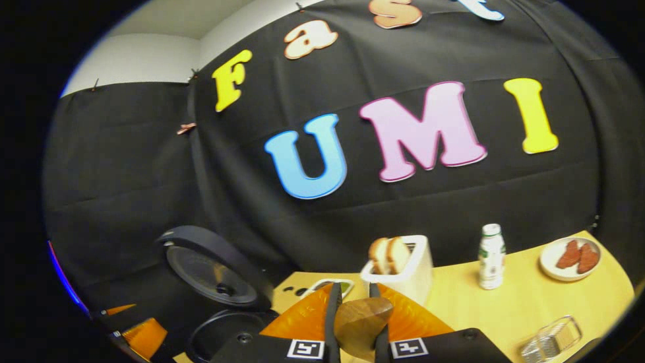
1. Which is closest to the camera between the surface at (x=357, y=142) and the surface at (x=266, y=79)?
surface at (x=357, y=142)
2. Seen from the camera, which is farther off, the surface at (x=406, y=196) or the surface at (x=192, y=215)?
surface at (x=192, y=215)
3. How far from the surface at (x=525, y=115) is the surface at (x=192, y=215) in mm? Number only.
1441
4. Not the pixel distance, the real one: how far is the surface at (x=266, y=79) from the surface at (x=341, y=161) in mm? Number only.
547
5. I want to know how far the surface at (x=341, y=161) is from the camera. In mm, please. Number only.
740
